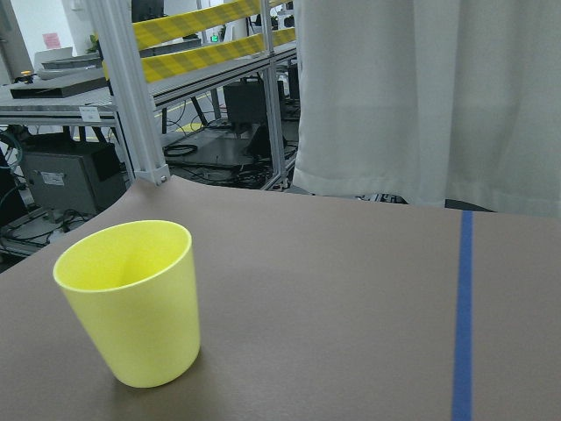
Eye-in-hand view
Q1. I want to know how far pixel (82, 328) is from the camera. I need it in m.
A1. approximately 0.319 m

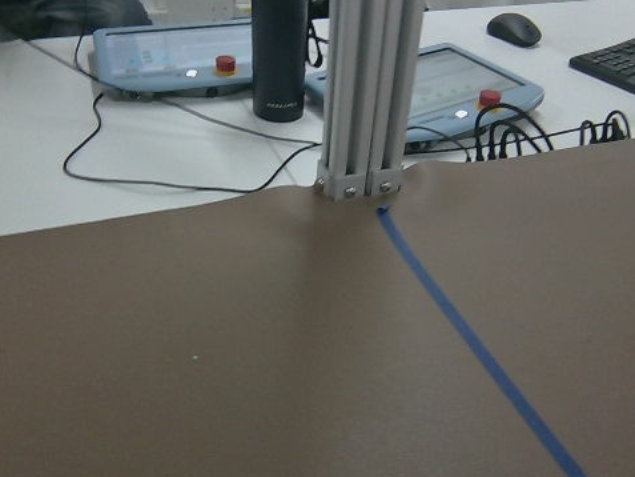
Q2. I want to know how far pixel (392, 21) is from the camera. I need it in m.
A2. approximately 0.424 m

